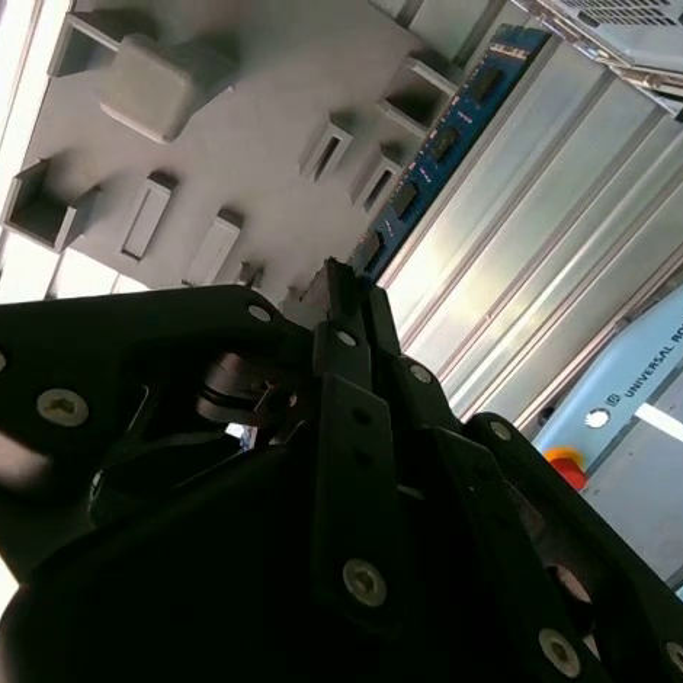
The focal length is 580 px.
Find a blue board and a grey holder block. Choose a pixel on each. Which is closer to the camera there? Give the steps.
Blue board: pixel (515, 50), depth: about 14.4 cm
Grey holder block: pixel (50, 221), depth: about 35.5 cm
Comparison: 14.4 < 35.5
Closer to the camera: blue board
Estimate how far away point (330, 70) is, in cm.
32.4
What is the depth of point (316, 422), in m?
0.095
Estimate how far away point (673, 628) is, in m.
0.089
